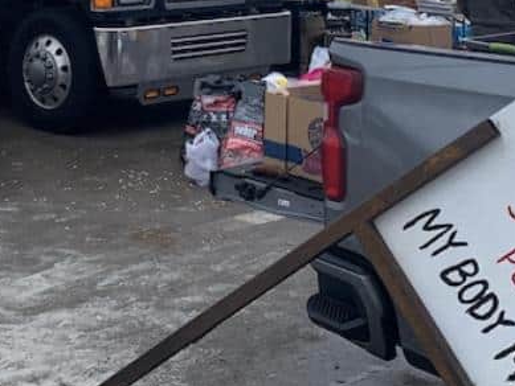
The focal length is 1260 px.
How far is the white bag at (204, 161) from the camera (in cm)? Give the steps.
Opposite edges: (204, 128), (199, 186)
True size ≈ 39.0 cm
Size in the image = √((204 − 199)² + (186 − 128)²) = 58 px
Depth = focal length × true size ÷ size in the image = 1260 × 39.0 ÷ 58 = 847.2 cm
